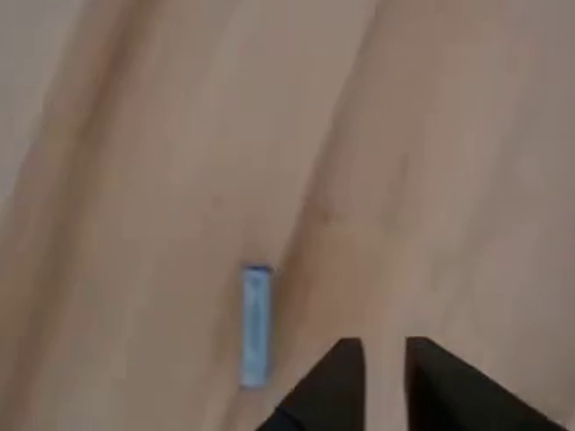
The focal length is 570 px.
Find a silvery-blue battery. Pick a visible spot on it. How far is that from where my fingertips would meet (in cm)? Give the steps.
Where the fingertips would meet: pixel (379, 363), depth ≈ 11.0 cm
Silvery-blue battery: pixel (256, 325), depth ≈ 20.1 cm
Ahead = object depth - fingertip depth = 20.1 - 11.0 = 9.1 cm
Right of the fingertips ≈ -3.5 cm
Down from the fingertips ≈ 0.2 cm
Distance = √(ahead² + right² + down²) = √(9.1² + (-3.5)² + 0.2²) = 9.8 cm
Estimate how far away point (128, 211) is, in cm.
19.3
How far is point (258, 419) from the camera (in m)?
0.21
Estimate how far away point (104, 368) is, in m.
0.20
